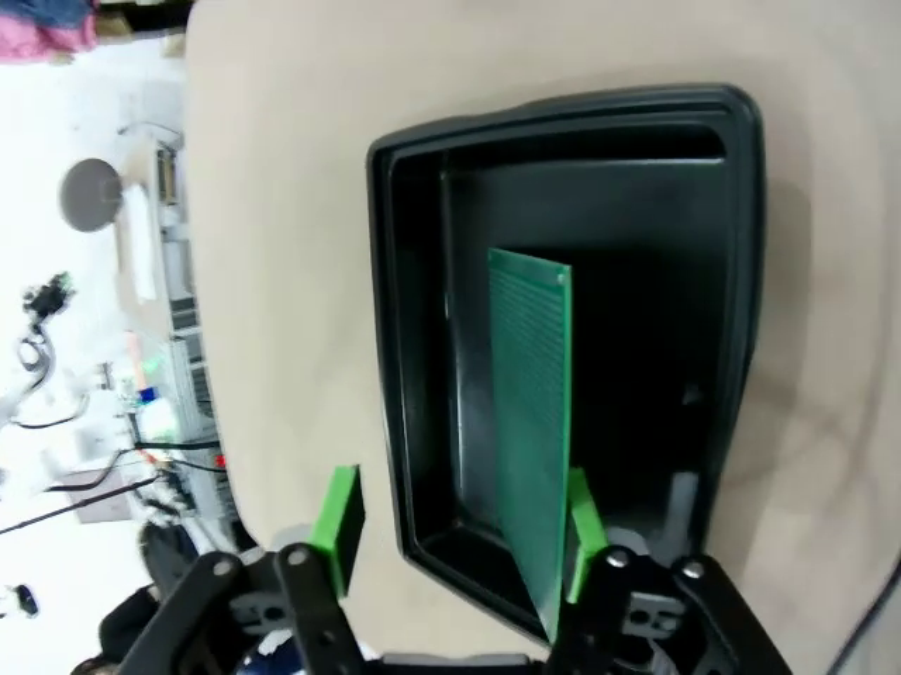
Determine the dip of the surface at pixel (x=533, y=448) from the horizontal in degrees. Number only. 36
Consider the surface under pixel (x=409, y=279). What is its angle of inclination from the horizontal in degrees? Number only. 85
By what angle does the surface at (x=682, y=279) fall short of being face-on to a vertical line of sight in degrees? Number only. 1
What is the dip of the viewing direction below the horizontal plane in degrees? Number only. 43
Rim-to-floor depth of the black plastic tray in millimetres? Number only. 29
